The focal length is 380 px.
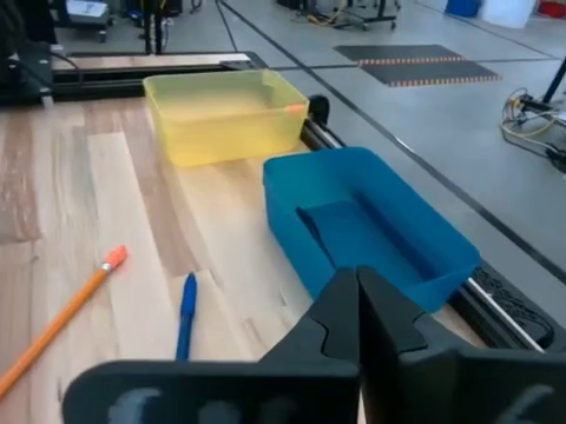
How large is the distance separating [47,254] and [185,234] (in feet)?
0.38

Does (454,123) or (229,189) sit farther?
(454,123)

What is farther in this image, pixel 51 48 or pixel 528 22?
pixel 528 22

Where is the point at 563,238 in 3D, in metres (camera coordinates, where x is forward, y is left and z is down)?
(1.739, -1.346, 0.127)

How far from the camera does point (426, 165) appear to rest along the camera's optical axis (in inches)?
84.87

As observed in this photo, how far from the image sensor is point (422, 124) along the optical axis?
2.62m

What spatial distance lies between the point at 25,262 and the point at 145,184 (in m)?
0.14

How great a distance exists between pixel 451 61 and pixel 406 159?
2289 millimetres

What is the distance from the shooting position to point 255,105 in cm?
58.6

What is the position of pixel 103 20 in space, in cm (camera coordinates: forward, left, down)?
(327.9, 150.1, -160.6)

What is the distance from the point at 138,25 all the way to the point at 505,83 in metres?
3.49

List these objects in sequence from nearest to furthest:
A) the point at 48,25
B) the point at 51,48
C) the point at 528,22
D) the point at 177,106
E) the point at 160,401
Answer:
the point at 160,401 → the point at 177,106 → the point at 51,48 → the point at 48,25 → the point at 528,22

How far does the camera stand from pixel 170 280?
1.090 ft

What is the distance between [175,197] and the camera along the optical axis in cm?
42.1

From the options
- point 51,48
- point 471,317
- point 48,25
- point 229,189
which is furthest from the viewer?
point 48,25

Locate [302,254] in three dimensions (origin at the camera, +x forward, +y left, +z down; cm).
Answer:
(32.2, -1.7, 3.6)

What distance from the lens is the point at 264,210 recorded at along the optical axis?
41.8 centimetres

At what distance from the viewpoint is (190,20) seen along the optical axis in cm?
397.8

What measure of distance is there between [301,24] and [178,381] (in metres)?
4.82

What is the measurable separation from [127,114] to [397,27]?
4972mm

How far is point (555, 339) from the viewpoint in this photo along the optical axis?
2.076 feet

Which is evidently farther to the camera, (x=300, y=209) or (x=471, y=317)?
(x=300, y=209)

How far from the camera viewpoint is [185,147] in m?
0.45
